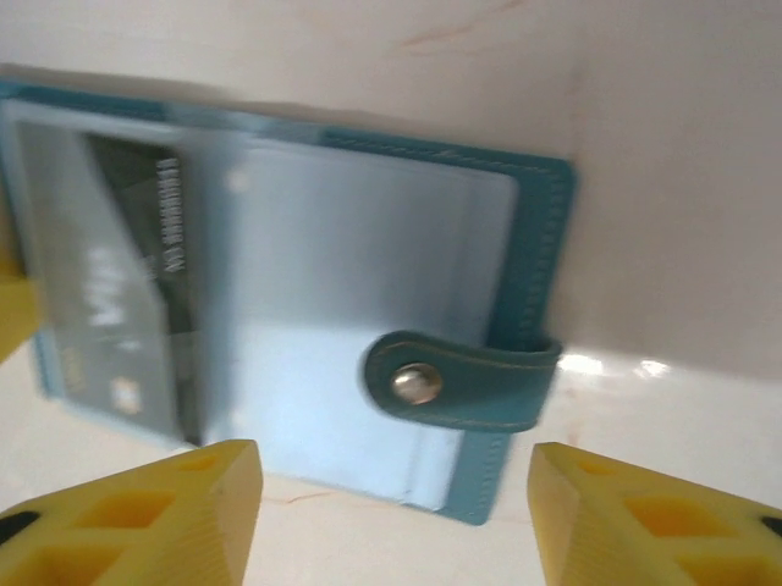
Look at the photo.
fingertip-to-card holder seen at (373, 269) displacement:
left: 0.01 m, up: 0.02 m, forward: 0.04 m
